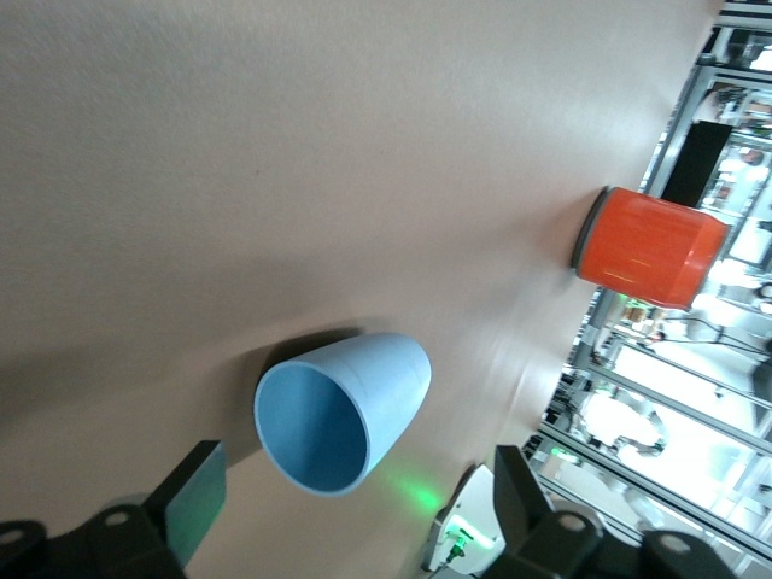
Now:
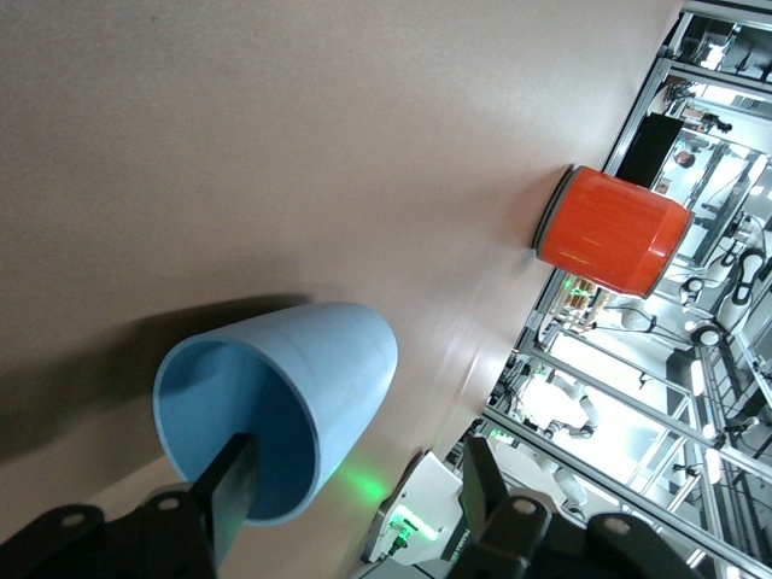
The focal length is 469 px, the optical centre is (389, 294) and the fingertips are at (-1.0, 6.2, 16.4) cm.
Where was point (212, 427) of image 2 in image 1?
[294, 429]
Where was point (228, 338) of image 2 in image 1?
[305, 363]
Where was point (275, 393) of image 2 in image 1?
[339, 406]
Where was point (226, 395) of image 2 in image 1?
[304, 405]
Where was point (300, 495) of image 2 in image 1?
[351, 479]
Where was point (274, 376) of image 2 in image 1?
[339, 392]
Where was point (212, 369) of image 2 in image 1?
[293, 387]
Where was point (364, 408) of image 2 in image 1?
[402, 418]
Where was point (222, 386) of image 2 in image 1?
[301, 399]
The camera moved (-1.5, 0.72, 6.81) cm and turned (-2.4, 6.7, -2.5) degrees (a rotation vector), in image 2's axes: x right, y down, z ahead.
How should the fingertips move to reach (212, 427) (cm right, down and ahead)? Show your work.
In image 1: (294, 429)
Lens distortion: small
With the camera's turn undone = (294, 429) rotated by (2.4, -6.7, 2.5) degrees = (231, 406)
Shift in y = 406 - 427 = -21 px
Pixels from centre = 406 - 294 = 112 px
Depth = (focal length * move down - pixels from centre * move ahead) / shift = (469 * 0.72 - 112 * 6.81) / (-21) = (337.68 - 762.72) / (-21) = -425.04 / (-21) = 20.2 cm
Right of the camera = (x - centre x) * depth / focal length = (212 - 389) * 20.2 / 469 = -7.6 cm
Down from the camera = (y - centre y) * depth / focal length = (427 - 294) * 20.2 / 469 = 5.7 cm
Offset = (right, down, depth) - fingertips = (-7.6, 5.7, 20.2) - (-1.0, 6.2, 16.4) = (-6.6, -0.5, 3.8) cm
If I closed now, would that point be between the fingertips? no
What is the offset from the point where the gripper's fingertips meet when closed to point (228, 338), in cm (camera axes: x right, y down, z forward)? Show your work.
In image 1: (305, 363)
Lens distortion: small
With the camera's turn undone = (305, 363) rotated by (2.4, -6.7, 2.5) degrees = (245, 340)
Shift in x = 245 - 228 = 17 px
Pixels from centre = 245 - 389 = -144 px
Depth = (focal length * move right - pixels from centre * move ahead) / shift = (469 * (-1.5) - (-144) * 6.81) / 17 = (-703.5 - (-980.64)) / 17 = 277.14 / 17 = 16.3 cm
Right of the camera = (x - centre x) * depth / focal length = (228 - 389) * 16.3 / 469 = -5.6 cm
Down from the camera = (y - centre y) * depth / focal length = (338 - 294) * 16.3 / 469 = 1.5 cm
Offset = (right, down, depth) - fingertips = (-5.6, 1.5, 16.3) - (-1.0, 6.2, 16.4) = (-4.6, -4.7, -0.1) cm
If I closed now, would that point be between the fingertips? no
